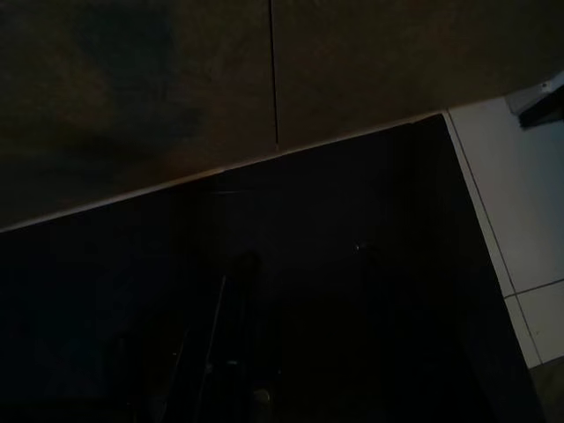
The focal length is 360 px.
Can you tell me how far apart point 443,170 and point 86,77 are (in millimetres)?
689

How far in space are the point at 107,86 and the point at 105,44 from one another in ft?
0.205

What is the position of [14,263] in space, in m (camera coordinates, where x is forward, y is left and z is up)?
(0.744, 0.567, -0.127)

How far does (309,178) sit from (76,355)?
2.007ft

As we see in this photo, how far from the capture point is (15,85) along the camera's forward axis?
0.310 m

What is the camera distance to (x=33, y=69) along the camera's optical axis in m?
0.297

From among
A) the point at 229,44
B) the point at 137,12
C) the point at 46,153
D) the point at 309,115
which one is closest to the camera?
the point at 137,12

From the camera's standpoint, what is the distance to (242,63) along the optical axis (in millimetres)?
374

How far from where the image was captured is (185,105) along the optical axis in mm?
426

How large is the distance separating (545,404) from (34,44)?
98.0 cm

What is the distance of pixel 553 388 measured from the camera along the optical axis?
0.699 m

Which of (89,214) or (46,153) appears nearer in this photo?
(46,153)

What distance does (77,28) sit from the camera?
26.9 cm

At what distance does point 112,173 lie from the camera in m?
0.578

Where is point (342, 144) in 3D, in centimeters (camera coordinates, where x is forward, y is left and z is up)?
(76.1, -13.0, 12.8)

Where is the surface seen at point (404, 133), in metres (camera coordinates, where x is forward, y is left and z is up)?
(0.770, -0.267, 0.155)

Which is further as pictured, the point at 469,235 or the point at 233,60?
the point at 469,235

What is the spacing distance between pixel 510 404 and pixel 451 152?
0.524 metres

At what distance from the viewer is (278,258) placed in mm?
733

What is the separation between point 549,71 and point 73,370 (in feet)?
3.668

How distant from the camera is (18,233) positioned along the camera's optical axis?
2.450ft

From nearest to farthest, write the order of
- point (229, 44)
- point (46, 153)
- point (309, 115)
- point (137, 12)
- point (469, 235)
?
point (137, 12)
point (229, 44)
point (46, 153)
point (309, 115)
point (469, 235)
